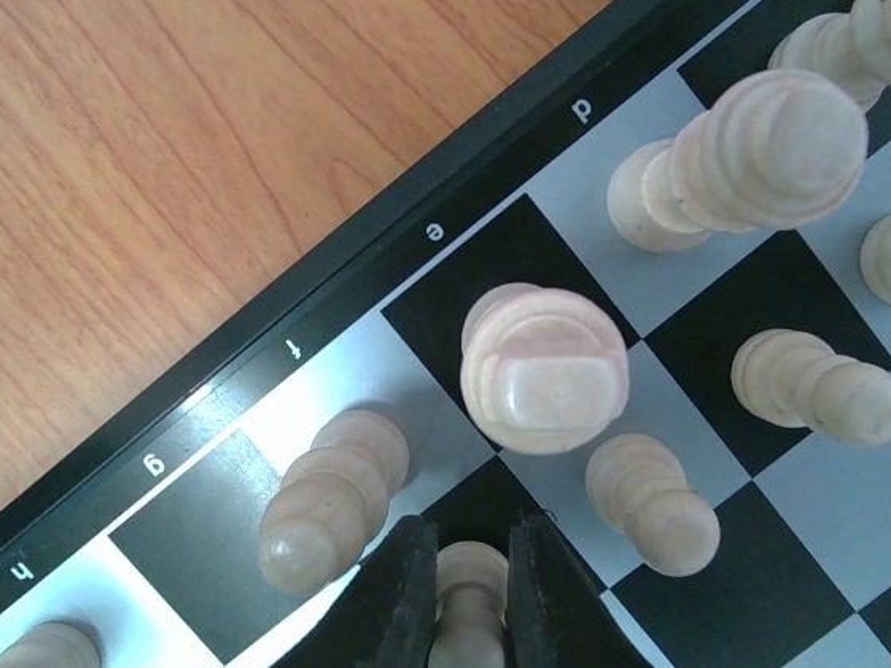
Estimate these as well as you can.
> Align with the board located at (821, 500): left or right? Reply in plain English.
right
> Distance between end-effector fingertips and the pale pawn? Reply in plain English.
17 millimetres in a straight line.
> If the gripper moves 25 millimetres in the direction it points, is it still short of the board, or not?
no
